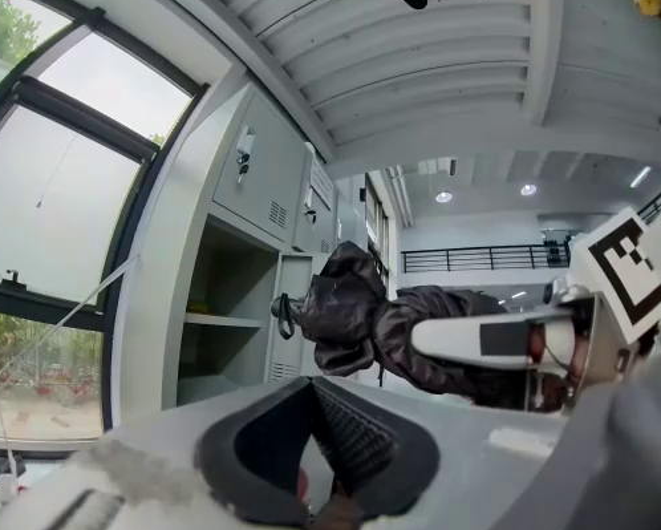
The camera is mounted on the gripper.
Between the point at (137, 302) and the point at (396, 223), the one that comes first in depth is the point at (137, 302).
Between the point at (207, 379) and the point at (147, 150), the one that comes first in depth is the point at (207, 379).
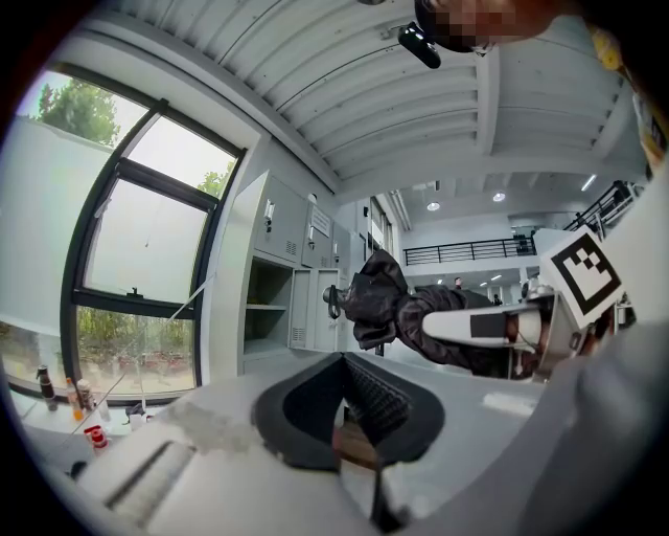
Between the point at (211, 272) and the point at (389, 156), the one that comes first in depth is the point at (211, 272).
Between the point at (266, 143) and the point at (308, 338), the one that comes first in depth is the point at (308, 338).
